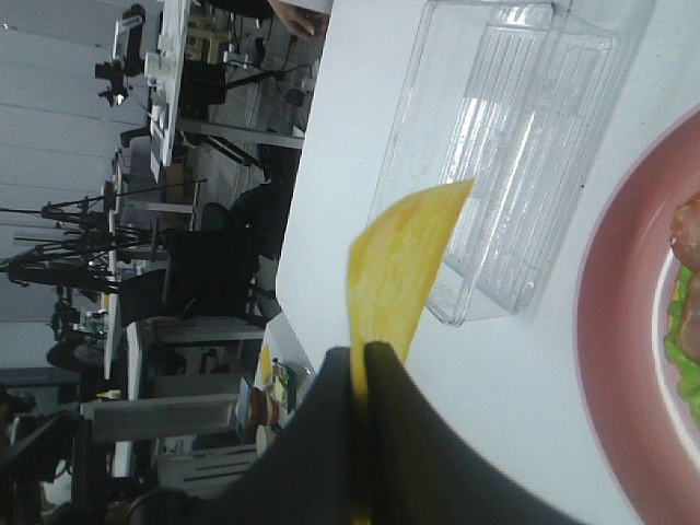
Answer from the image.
real distance the spot at pixel column 653, row 160 to the spot at pixel column 375, row 369: 7.7 inches.
proximity winner the spot at pixel column 640, row 313 vs the spot at pixel column 375, row 369: The spot at pixel column 375, row 369.
distance from the spot at pixel column 84, row 228 to the spot at pixel column 55, row 217: 11.2 inches.
